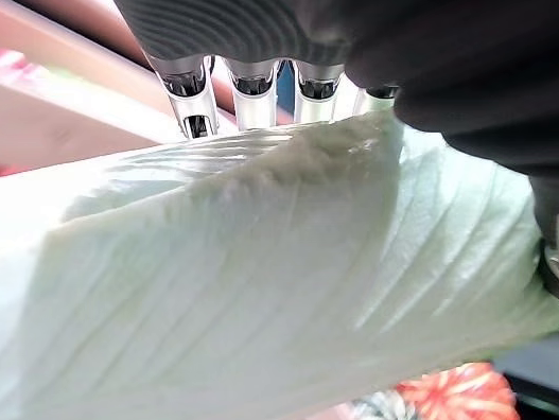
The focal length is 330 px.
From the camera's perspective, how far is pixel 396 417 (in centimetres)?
53.3

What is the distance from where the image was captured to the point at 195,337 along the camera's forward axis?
0.266ft

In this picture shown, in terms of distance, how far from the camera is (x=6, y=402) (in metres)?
0.072

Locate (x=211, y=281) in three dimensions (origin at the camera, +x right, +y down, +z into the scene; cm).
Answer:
(-1.7, 1.8, 8.3)

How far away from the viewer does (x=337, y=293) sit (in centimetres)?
8.8

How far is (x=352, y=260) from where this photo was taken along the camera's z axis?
89 millimetres

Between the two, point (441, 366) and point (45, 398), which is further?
point (441, 366)

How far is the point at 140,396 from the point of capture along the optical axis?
78 millimetres

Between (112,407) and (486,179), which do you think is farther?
(486,179)

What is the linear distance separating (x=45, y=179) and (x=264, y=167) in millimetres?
61

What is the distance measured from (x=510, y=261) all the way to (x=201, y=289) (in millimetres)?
91

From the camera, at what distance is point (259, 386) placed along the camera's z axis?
0.275 feet

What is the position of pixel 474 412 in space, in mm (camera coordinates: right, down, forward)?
(358, 371, 581)

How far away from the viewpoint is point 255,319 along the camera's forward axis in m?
0.084

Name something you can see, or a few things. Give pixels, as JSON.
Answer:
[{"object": "pale leaves", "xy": [236, 309]}]

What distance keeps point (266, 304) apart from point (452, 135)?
0.058 metres

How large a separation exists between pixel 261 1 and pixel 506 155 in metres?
0.059
